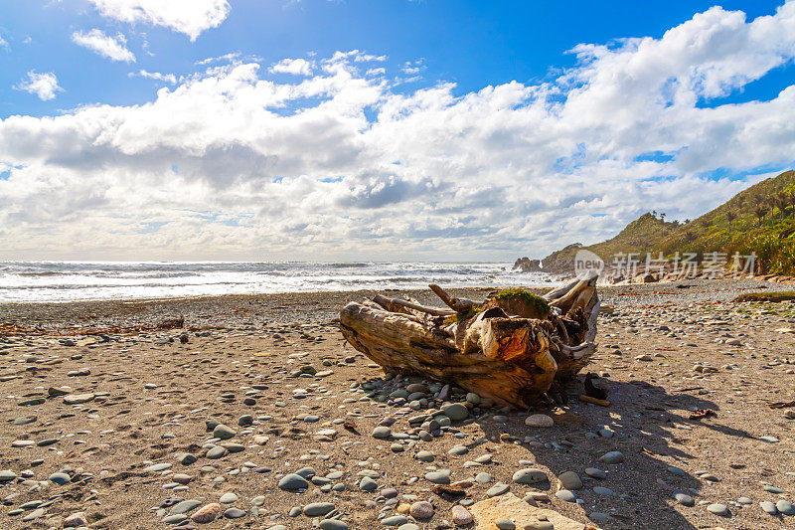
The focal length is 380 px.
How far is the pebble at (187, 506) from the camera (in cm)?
265.8
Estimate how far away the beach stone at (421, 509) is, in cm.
254.2
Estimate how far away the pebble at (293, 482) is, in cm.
292.0
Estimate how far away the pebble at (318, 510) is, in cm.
261.3
